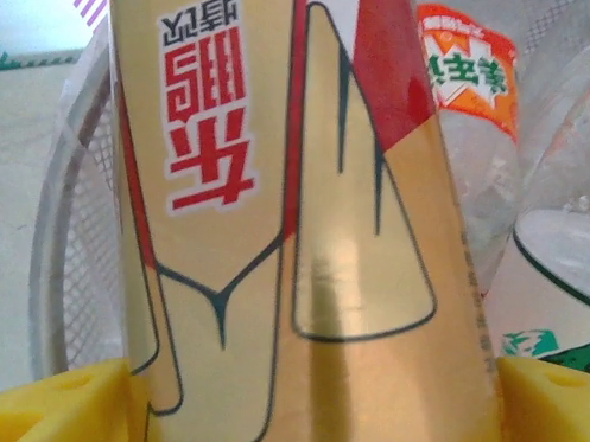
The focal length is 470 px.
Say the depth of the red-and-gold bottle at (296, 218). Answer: 7.0 cm.
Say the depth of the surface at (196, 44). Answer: 7.9 cm.
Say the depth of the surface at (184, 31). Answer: 8.0 cm.
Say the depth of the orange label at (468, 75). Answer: 13.3 cm.
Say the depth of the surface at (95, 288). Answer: 13.0 cm.
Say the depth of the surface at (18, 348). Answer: 38.7 cm.
